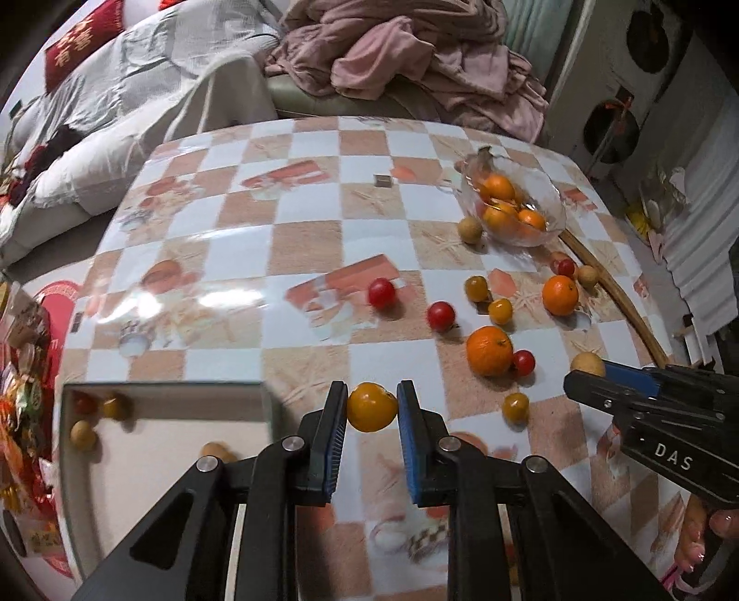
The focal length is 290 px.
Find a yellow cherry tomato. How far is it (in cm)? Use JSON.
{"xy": [372, 407], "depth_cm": 10.8}
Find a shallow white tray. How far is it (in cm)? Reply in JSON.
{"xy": [185, 430], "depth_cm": 16.1}
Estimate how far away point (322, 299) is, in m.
0.222
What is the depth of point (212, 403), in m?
0.172
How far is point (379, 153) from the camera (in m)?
0.326
